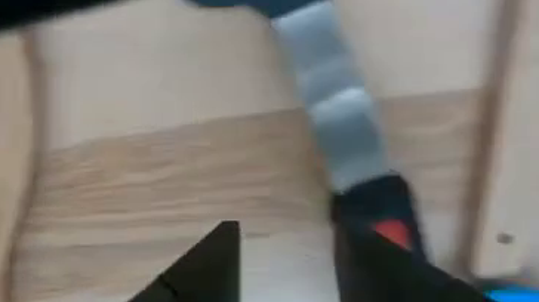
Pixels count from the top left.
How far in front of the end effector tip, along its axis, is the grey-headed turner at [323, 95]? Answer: About 0.038 metres along the axis.
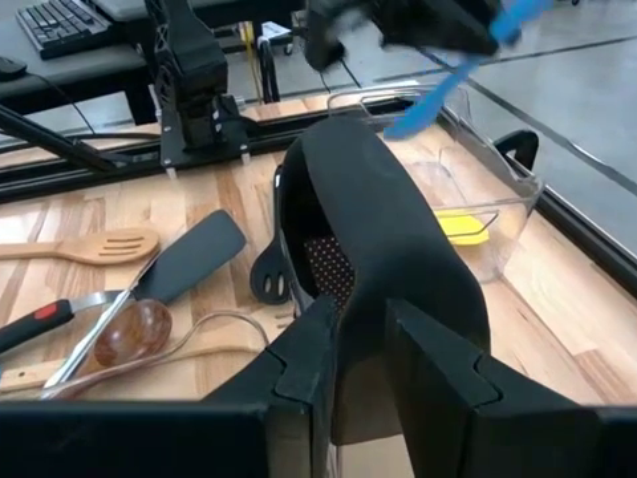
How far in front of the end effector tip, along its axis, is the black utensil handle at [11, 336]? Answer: About 0.230 metres along the axis.
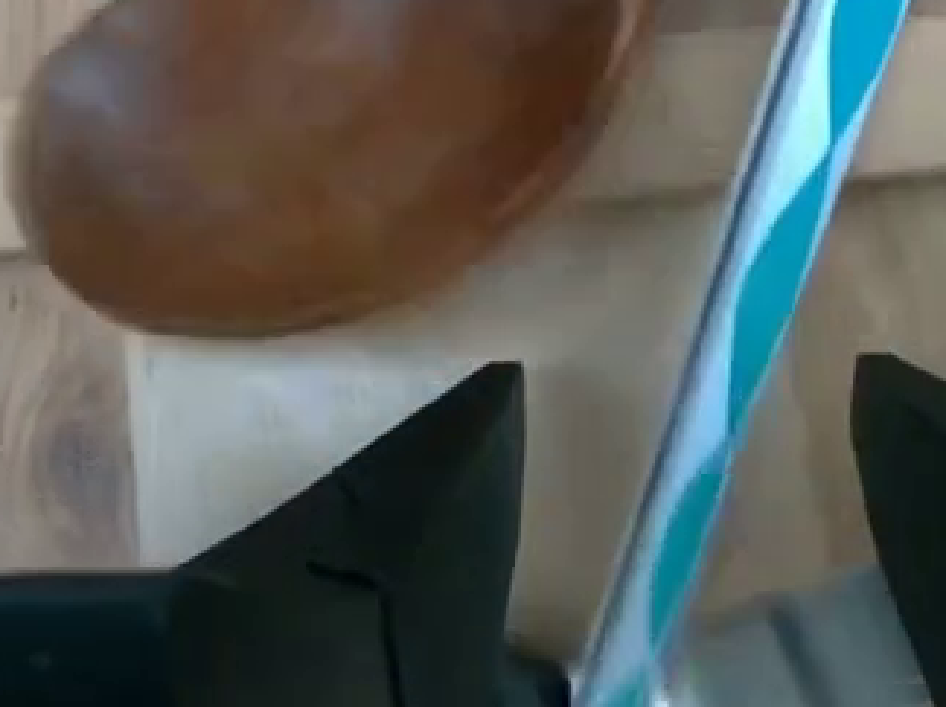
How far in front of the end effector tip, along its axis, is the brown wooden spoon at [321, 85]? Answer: About 0.005 metres along the axis.
